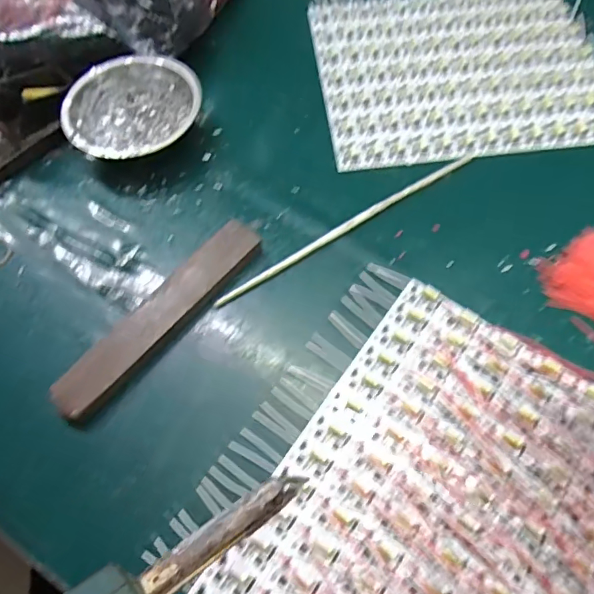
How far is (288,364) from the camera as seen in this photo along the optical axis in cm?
37.5

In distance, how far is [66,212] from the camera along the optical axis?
1.431ft

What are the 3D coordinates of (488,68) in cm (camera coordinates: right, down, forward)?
(20.0, -23.9, 51.0)

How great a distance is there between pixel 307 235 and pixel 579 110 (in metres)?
0.308

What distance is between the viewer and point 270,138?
48.2 centimetres

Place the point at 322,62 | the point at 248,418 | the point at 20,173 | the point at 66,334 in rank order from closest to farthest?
the point at 248,418, the point at 66,334, the point at 20,173, the point at 322,62

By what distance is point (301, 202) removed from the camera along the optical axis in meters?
0.449

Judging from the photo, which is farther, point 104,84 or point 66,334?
point 104,84

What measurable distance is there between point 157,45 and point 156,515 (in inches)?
16.95

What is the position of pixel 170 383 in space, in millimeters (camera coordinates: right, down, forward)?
(-96, 66, 372)

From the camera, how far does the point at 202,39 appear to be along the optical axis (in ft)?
1.806

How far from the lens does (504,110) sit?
1.594 ft

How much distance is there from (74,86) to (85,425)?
0.312 meters

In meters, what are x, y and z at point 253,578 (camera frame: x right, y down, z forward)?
(-0.028, 0.181, 0.314)

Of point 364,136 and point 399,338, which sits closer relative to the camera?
point 399,338

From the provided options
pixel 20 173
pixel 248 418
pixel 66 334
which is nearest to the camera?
pixel 248 418

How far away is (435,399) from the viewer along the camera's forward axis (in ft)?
1.191

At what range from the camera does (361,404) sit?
362mm

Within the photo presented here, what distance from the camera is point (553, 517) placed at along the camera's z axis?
1.069ft

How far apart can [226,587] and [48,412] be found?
0.573 ft

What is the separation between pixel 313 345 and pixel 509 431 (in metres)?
0.155

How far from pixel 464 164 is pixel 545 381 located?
21.5 cm

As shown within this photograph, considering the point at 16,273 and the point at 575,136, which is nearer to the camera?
the point at 16,273
